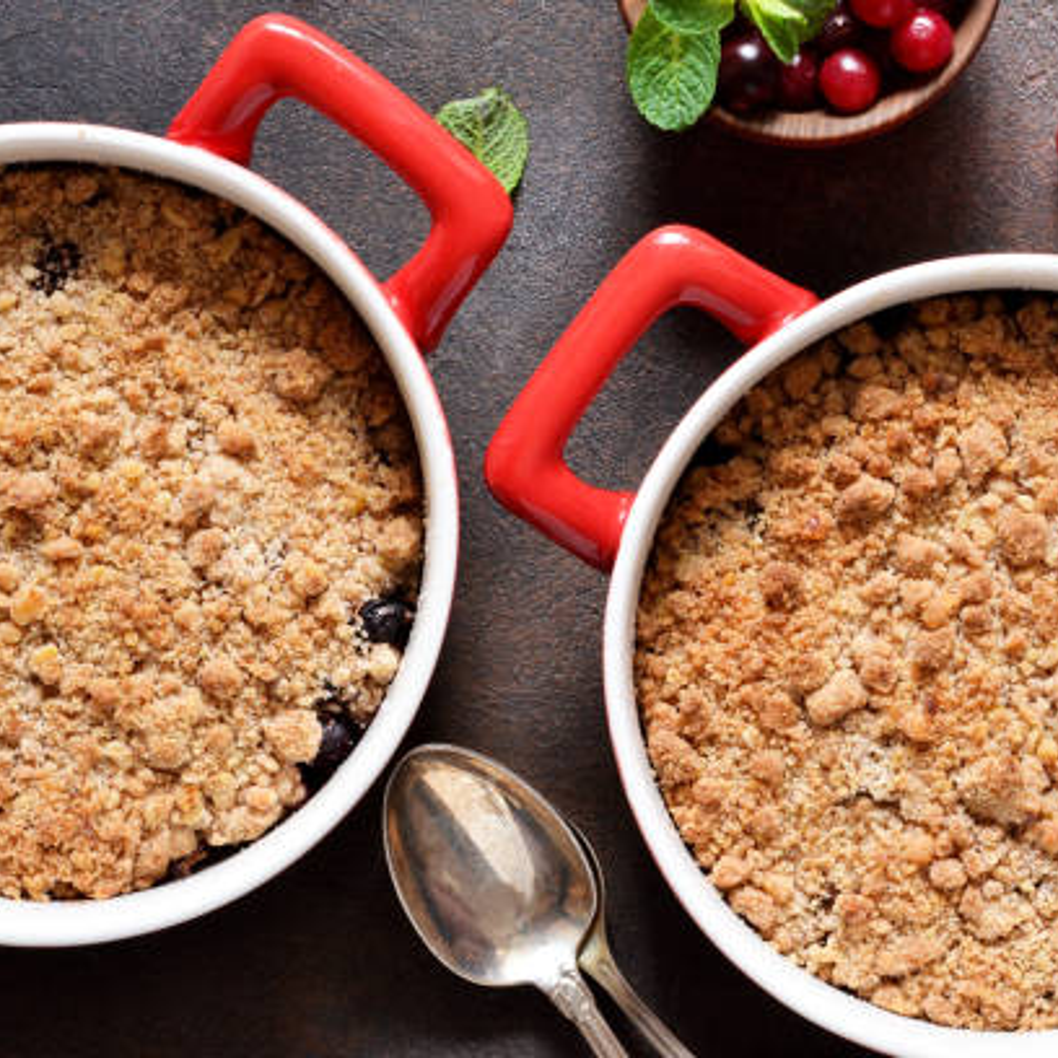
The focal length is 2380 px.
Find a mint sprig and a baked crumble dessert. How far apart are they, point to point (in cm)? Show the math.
Mint sprig: pixel (672, 71), depth ≈ 43.3 cm
Baked crumble dessert: pixel (60, 530), depth ≈ 41.0 cm
Difference across the image ≈ 13.6 cm
Depth difference = 43.3 − 41.0 = 2.3 cm
Total distance = √(difference across the image² + depth difference²) = √(13.6² + 2.3²) = 13.8 cm
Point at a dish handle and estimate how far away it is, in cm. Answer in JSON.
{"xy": [595, 364], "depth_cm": 40.0}
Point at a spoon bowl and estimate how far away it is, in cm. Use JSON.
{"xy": [486, 867], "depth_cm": 44.2}
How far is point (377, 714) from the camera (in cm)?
41.6
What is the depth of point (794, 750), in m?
0.41
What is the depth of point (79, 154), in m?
0.41
